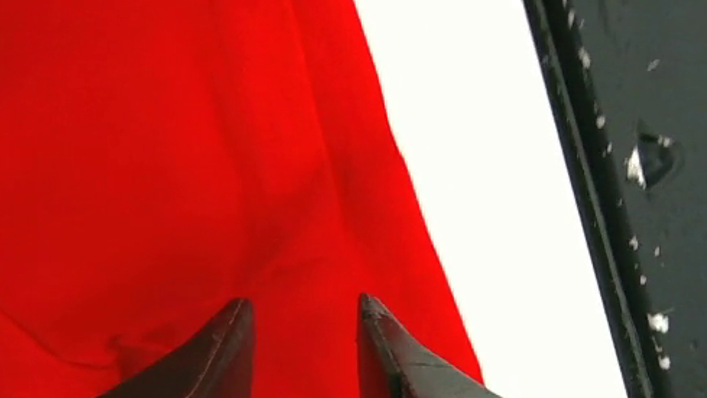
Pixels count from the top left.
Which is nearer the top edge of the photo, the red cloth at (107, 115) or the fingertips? the red cloth at (107, 115)
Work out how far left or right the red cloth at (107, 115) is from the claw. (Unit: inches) 2.4 inches left
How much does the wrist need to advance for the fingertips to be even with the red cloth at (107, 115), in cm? 6.1 centimeters
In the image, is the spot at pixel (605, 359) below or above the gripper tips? below
